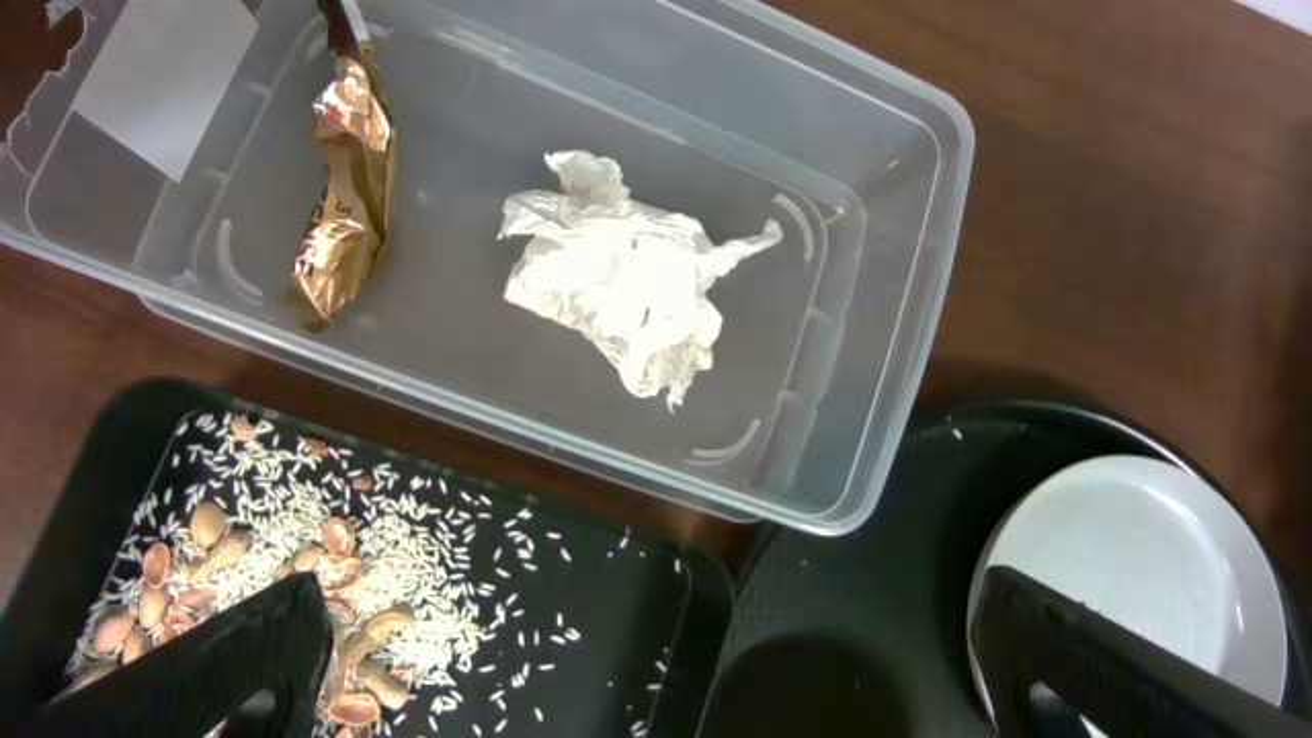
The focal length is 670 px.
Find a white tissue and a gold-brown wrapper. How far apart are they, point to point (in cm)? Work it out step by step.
White tissue: at (624, 288), depth ≈ 29.8 cm
Gold-brown wrapper: at (337, 195), depth ≈ 29.3 cm
Offset in the image plane ≈ 13.3 cm
Depth offset = 29.8 - 29.3 = 0.5 cm
Distance = √(offset in the image plane² + depth offset²) = √(13.3² + 0.5²) = 13.3 cm
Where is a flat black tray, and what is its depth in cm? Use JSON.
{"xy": [613, 636], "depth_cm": 32.2}
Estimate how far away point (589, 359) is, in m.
0.334
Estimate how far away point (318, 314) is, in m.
0.293
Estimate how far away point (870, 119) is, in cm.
29.4
